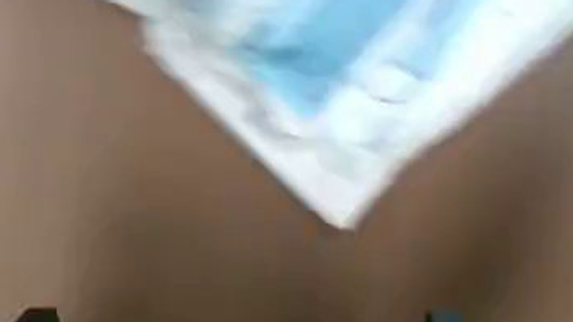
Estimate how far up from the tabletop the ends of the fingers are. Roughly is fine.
The drop is 15 cm.
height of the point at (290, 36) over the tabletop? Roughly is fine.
It's 2 cm up.
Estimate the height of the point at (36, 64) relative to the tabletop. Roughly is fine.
It's 0 cm up.
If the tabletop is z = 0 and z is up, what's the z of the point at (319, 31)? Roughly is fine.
Its height is 2 cm.
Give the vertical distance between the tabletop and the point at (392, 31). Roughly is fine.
Its height is 2 cm.
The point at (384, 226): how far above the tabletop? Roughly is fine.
Its height is 0 cm.
